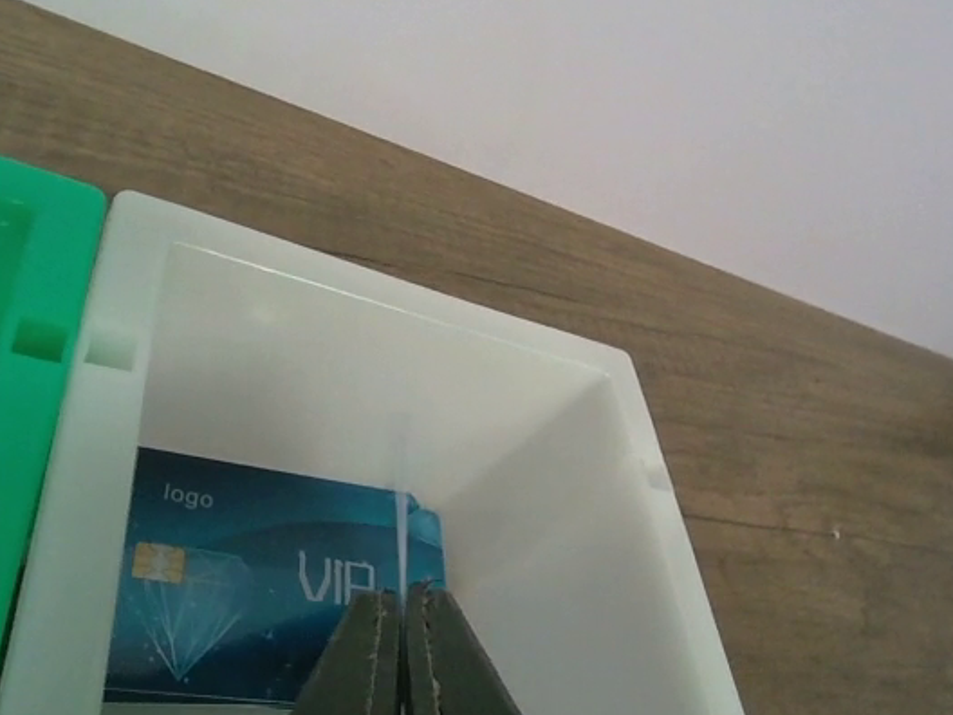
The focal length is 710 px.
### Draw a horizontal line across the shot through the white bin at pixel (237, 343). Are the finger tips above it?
No.

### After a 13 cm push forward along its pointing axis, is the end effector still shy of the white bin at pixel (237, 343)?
No

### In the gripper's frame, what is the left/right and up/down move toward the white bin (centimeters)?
That's 3.3 cm to the left and 1.7 cm up.

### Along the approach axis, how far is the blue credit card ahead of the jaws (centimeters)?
About 6.0 cm along the axis.

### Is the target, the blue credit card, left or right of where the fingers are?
Left.

